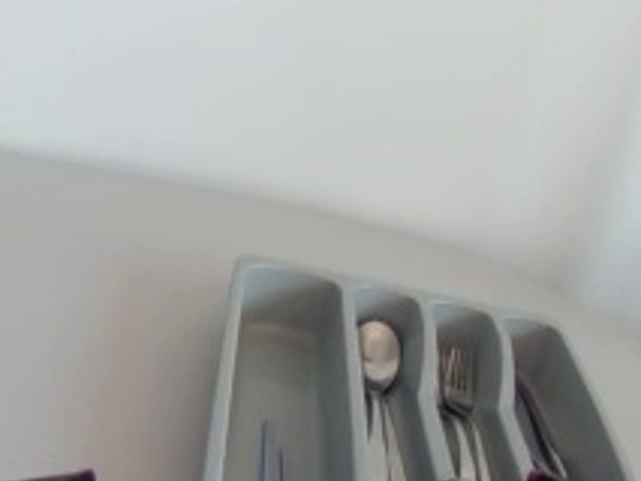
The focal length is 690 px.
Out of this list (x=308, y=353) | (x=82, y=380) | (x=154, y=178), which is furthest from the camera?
(x=154, y=178)

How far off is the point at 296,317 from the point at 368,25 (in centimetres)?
35.5

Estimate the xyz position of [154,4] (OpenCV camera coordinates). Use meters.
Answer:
(-0.180, -0.264, 0.710)

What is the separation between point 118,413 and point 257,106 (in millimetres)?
433

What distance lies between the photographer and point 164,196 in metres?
0.747

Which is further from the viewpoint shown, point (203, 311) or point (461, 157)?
point (461, 157)

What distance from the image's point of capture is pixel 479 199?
32.07 inches

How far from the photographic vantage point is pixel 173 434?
424mm

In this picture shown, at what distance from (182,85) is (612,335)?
1.835 ft

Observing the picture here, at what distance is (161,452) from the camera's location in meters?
0.406

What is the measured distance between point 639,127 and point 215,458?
2.193ft

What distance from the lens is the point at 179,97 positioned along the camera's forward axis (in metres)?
0.757

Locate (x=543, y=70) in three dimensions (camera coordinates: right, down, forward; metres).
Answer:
(0.254, -0.200, 0.744)

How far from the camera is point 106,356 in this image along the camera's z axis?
0.479m

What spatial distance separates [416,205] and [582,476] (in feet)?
1.418

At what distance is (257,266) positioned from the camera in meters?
0.528

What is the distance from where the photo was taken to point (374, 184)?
2.641 feet

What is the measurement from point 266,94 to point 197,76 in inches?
3.17

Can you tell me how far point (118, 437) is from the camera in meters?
0.408

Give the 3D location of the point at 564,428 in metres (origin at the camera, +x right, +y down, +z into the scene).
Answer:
(0.191, 0.144, 0.496)

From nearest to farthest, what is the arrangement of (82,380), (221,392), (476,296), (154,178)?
(221,392)
(82,380)
(476,296)
(154,178)

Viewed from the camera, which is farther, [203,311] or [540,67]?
[540,67]

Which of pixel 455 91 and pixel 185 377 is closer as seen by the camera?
pixel 185 377
